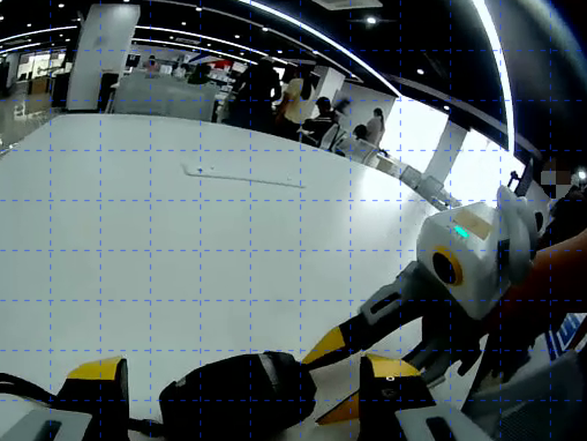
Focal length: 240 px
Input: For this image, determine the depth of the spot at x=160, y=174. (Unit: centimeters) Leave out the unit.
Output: 33.3
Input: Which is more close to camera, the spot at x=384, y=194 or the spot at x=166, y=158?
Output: spot at x=166, y=158
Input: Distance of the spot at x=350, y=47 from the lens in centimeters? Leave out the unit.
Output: 407.4
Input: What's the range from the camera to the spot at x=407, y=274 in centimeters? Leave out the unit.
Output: 18.1
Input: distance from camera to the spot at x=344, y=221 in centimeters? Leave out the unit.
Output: 42.7
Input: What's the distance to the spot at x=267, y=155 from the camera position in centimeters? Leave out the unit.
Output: 57.8
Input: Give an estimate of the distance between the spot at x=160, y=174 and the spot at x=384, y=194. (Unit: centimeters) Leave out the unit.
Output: 60.2
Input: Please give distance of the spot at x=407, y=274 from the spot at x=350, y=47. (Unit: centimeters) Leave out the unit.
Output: 546.5
